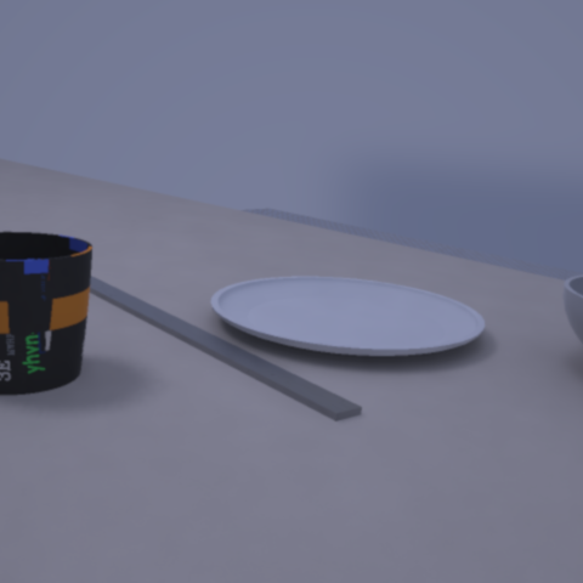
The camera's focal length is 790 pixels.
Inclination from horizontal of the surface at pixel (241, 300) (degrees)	20
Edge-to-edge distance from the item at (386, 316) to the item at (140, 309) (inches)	0.4
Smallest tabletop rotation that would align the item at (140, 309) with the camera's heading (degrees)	39
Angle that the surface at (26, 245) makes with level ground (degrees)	88
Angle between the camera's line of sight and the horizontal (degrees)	14
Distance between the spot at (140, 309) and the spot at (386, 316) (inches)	5.5
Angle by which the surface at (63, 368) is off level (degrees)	84
